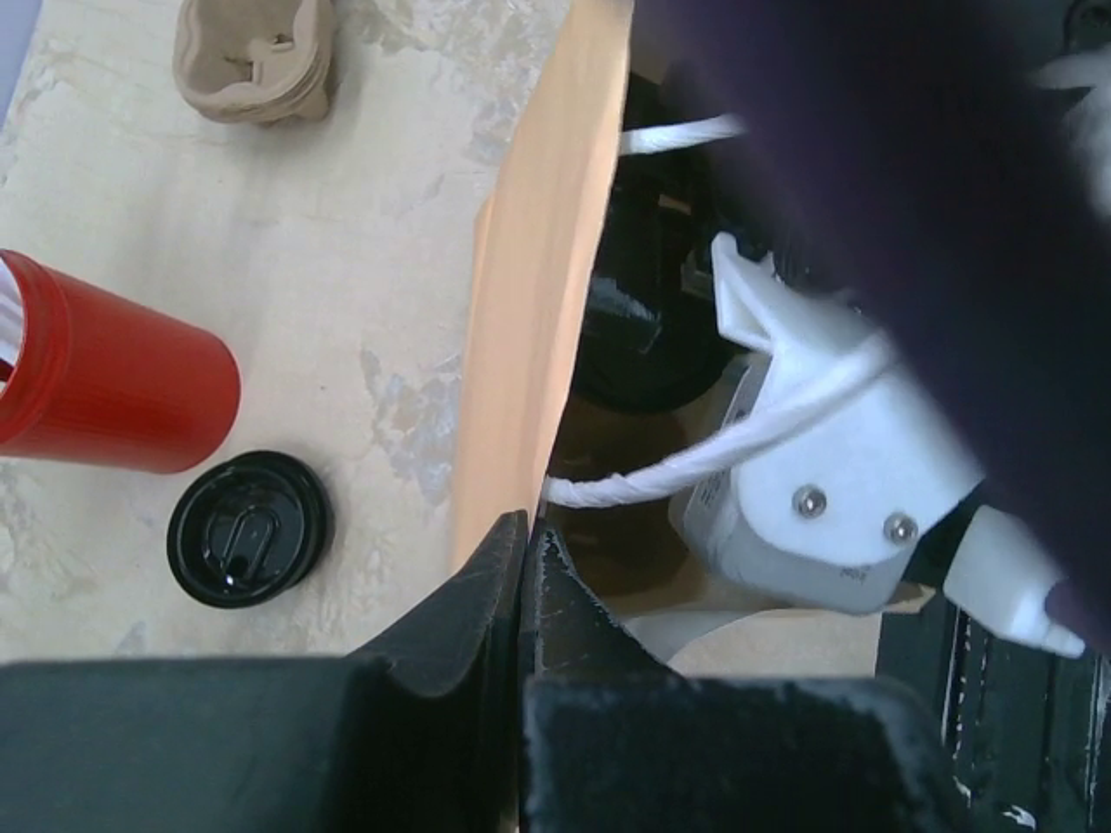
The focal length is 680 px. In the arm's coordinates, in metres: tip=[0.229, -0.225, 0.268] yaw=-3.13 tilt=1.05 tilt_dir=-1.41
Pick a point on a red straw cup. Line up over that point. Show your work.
Red straw cup: at (122, 386)
Going straight down, the gripper lands at: (653, 545)
Offset right in the picture ≈ -0.278 m
Offset up in the picture ≈ 0.083 m
Picture right, in the arm's axes = (cos(yaw), sin(yaw)) = (cos(-3.13), sin(-3.13)) = (-1.000, -0.012)
Picture up, in the arm's axes = (-sin(yaw), cos(yaw)) = (0.012, -1.000)
Move = offset right × picture right + offset up × picture up = -0.278 × (-1.000, -0.012) + 0.083 × (0.012, -1.000) = (0.279, -0.080) m
Goal = tip + move = (0.229, -0.225) + (0.279, -0.080) = (0.508, -0.305) m
Distance to move = √(0.279² + (-0.080)²) = 0.290 m
Lined up before the move (within 0.02 m)? 0.290 ≥ 0.02, so no
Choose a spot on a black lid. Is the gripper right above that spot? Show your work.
Black lid: at (249, 537)
Going straight down, the gripper lands at: (653, 545)
Offset right in the picture ≈ -0.244 m
Offset up in the picture ≈ 0.004 m
Picture right, in the arm's axes = (cos(yaw), sin(yaw)) = (cos(-3.13), sin(-3.13)) = (-1.000, -0.012)
Picture up, in the arm's axes = (-sin(yaw), cos(yaw)) = (0.012, -1.000)
Move = offset right × picture right + offset up × picture up = -0.244 × (-1.000, -0.012) + 0.004 × (0.012, -1.000) = (0.244, -0.001) m
Goal = tip + move = (0.229, -0.225) + (0.244, -0.001) = (0.473, -0.226) m
Distance to move = √(0.244² + (-0.001)²) = 0.244 m
Lined up (within 0.02 m)? 0.244 ≥ 0.02, so no
